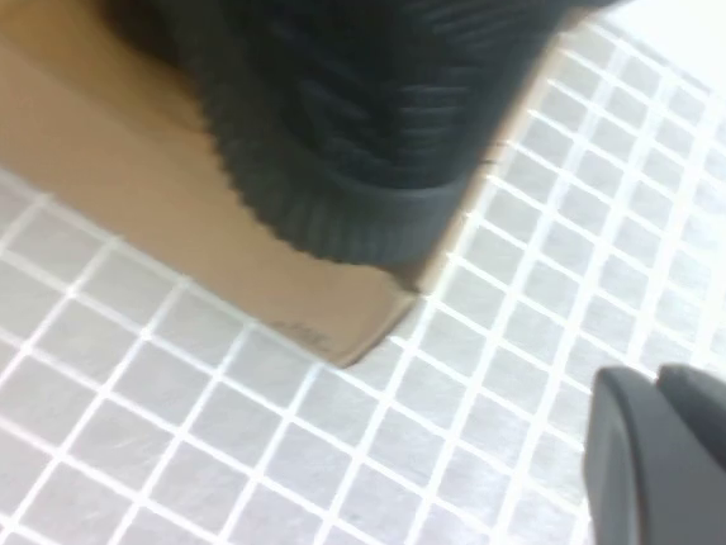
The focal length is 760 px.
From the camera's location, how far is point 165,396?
1.406 feet

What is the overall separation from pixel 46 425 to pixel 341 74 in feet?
0.943

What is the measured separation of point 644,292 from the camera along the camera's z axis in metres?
0.569

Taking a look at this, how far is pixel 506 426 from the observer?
487 mm

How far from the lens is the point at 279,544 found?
1.359 ft

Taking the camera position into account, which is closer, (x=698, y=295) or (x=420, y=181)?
(x=420, y=181)

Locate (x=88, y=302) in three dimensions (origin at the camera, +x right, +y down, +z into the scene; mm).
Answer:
(-158, 17, 437)

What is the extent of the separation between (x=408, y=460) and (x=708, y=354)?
254mm

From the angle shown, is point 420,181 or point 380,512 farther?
point 380,512

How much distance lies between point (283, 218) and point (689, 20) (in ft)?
1.833

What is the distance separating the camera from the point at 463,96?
20.2cm

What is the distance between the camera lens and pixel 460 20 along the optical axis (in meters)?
0.187

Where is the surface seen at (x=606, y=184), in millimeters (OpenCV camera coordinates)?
(190, -69, 603)

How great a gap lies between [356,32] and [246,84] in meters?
0.038

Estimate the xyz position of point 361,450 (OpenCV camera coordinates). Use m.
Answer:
(-0.001, 0.106, 0.451)

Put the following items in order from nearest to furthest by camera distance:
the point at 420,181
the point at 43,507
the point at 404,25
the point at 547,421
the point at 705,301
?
1. the point at 404,25
2. the point at 420,181
3. the point at 43,507
4. the point at 547,421
5. the point at 705,301

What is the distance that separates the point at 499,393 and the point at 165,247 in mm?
230

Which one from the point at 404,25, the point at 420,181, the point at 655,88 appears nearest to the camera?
the point at 404,25

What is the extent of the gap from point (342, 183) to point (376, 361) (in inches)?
10.75

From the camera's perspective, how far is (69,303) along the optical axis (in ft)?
1.422

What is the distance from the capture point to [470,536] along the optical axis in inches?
17.70

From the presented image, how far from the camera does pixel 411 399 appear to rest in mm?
474

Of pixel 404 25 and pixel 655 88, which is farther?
pixel 655 88
